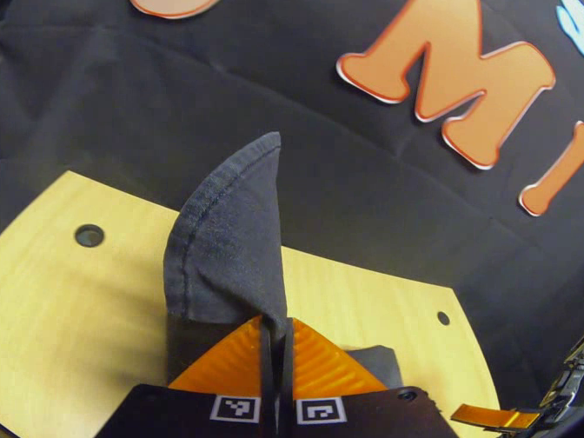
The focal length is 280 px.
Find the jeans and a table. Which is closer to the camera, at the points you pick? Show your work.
Jeans: pixel (231, 250), depth ≈ 12.9 cm
Table: pixel (69, 319), depth ≈ 25.8 cm
Depths: 12.9 < 25.8
Closer: jeans
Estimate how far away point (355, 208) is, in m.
0.52
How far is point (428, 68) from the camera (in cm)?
35.0
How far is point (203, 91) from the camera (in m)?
0.41
